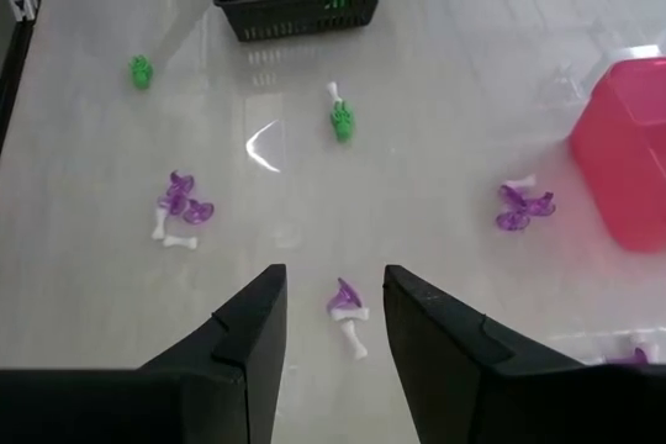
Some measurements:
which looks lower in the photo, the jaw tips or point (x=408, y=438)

point (x=408, y=438)

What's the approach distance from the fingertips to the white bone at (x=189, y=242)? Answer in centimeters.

17.6 centimeters

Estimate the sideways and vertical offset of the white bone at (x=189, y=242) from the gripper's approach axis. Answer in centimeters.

9.8 centimeters to the left / 6.5 centimeters down

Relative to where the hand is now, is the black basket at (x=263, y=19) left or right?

left

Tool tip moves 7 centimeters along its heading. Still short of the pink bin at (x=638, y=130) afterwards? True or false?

true

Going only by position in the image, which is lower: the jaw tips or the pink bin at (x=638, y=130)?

the jaw tips

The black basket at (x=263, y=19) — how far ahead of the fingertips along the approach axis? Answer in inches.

12.1 inches

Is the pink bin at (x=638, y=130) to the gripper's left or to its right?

right

